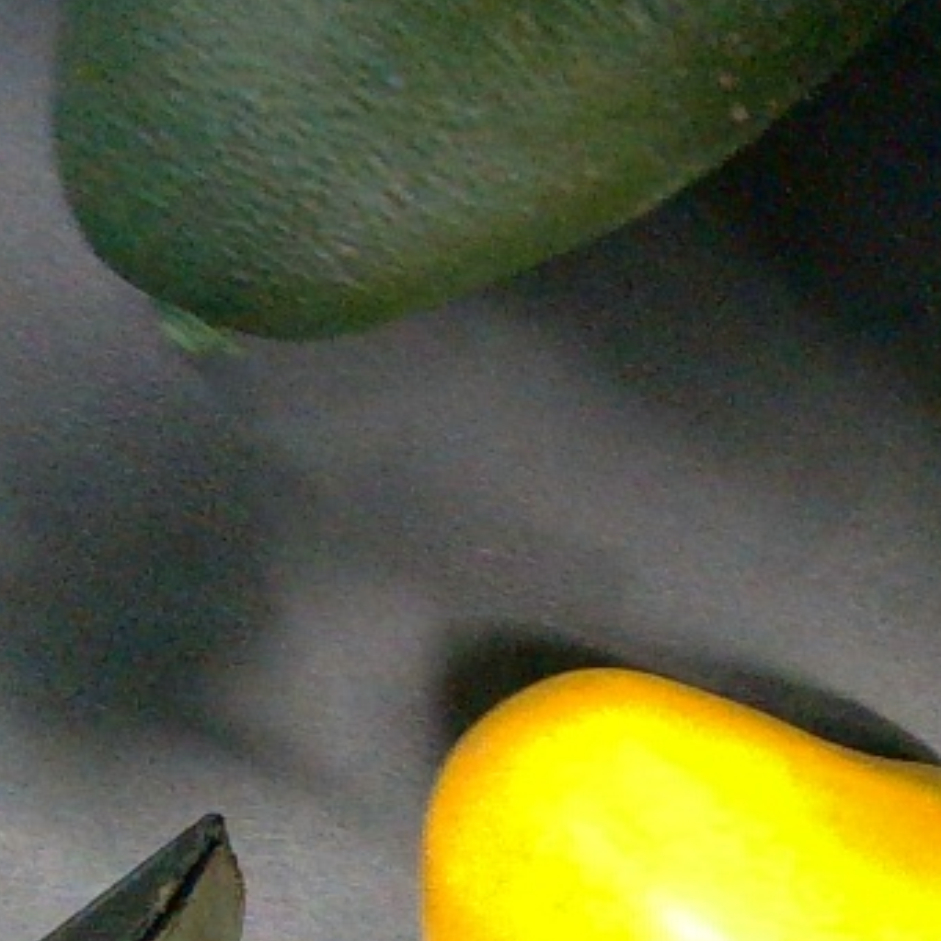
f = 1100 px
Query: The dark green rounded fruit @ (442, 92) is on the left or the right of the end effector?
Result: I'd say left.
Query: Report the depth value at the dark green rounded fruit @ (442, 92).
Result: Close to 7.8 cm.
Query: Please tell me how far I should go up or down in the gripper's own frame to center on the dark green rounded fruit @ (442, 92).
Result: Just 6.2 cm up.
